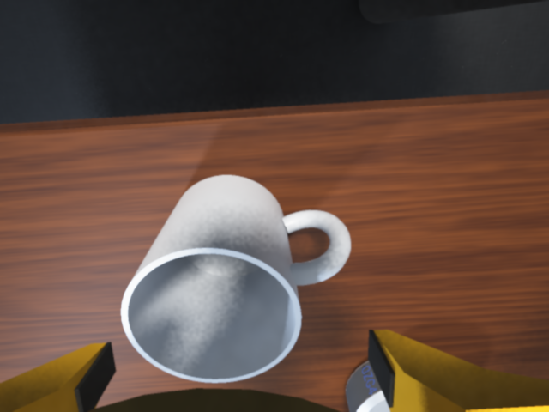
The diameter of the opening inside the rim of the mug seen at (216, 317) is 7.0 cm.
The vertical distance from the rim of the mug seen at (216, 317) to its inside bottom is 7.4 cm.
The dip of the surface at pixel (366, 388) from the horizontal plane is 90°.
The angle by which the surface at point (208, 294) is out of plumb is 2°.
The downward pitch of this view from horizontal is 64°.
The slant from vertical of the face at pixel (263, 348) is 1°.
